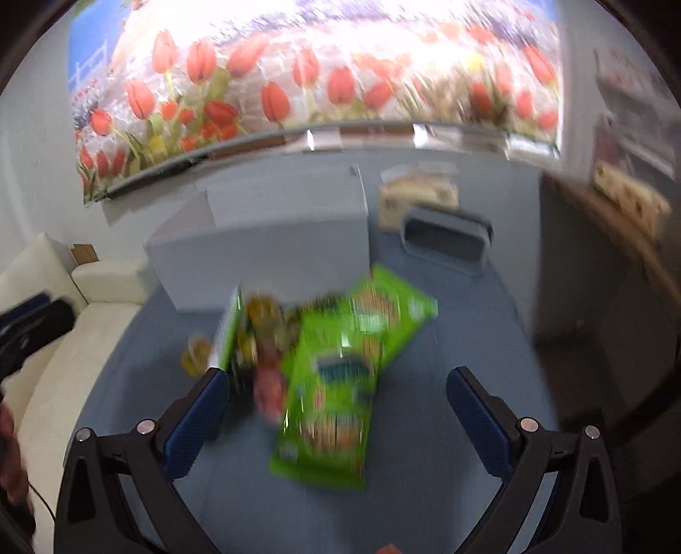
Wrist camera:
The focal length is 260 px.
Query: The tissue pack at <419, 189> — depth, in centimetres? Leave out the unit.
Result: 40.2
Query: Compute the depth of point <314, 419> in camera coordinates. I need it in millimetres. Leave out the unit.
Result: 189
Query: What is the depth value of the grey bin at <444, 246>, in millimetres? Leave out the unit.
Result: 355
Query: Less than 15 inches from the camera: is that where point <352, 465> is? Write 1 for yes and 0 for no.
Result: 1
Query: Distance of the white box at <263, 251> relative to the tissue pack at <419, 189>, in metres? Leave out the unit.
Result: 0.284
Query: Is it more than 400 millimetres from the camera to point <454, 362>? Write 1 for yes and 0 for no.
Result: 0
